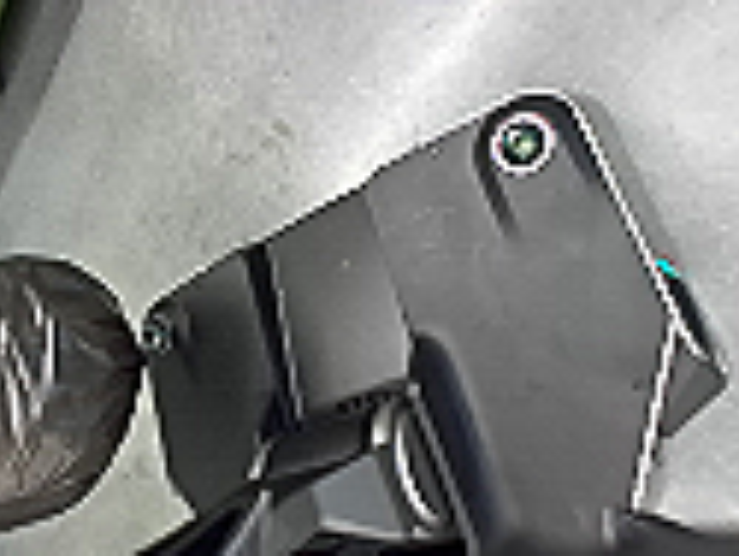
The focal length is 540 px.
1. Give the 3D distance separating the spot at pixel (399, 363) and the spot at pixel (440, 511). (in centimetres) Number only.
16.8
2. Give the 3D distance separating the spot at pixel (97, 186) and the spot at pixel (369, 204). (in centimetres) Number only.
93.2
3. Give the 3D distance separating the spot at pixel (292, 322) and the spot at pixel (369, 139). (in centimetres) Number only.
37.2
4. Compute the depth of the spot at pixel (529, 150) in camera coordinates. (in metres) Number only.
0.487
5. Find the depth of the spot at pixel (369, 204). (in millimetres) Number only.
594
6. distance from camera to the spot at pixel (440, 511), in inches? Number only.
18.4
